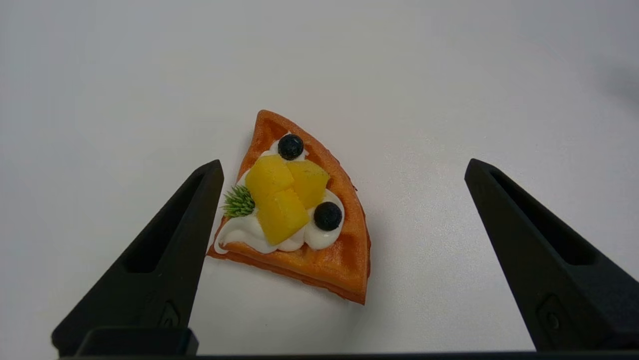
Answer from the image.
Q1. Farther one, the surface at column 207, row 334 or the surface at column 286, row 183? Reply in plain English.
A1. The surface at column 207, row 334 is deeper.

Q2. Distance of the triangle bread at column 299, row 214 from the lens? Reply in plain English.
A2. About 14.4 cm.

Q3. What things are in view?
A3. A topped waffle piece, black gripper fingers, a pale surface.

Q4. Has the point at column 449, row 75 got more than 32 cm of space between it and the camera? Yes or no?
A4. No.

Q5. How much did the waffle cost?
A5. Can't tell from the photo.

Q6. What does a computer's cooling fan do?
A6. It moves air to carry heat away from the components.

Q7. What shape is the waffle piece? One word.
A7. Wedge

